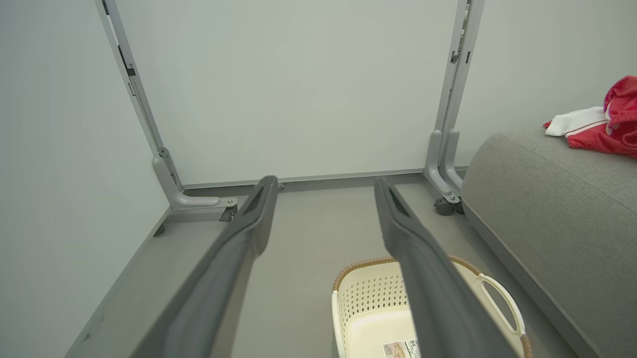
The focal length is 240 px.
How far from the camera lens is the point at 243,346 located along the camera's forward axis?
1.654ft

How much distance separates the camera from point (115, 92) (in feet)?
1.87

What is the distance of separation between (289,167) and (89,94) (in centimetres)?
57.7

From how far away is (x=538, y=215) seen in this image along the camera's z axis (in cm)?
47.2

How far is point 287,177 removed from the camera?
923mm

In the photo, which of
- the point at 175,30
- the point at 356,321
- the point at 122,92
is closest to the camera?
the point at 356,321

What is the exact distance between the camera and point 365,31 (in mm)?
704

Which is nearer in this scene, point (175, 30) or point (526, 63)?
point (175, 30)

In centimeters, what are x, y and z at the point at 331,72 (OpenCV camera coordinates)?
(3.9, -30.6, 75.3)

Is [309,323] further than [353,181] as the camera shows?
No

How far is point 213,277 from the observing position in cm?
6.3

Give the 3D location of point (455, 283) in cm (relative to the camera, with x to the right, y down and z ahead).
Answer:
(3.5, 2.8, 6.1)

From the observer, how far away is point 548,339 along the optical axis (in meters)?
0.48

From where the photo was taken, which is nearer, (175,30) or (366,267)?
(366,267)

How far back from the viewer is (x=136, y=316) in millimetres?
563

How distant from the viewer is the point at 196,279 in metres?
0.06

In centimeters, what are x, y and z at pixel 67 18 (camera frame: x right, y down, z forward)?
(-49.4, -30.2, 44.3)

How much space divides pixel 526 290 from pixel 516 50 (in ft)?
2.36

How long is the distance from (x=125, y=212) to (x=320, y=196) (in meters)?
0.60

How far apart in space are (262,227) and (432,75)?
0.86 meters

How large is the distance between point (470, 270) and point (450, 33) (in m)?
0.67

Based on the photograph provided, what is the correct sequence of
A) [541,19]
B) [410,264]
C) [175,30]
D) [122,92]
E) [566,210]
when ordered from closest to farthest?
1. [410,264]
2. [566,210]
3. [122,92]
4. [175,30]
5. [541,19]

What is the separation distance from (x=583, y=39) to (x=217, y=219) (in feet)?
4.49
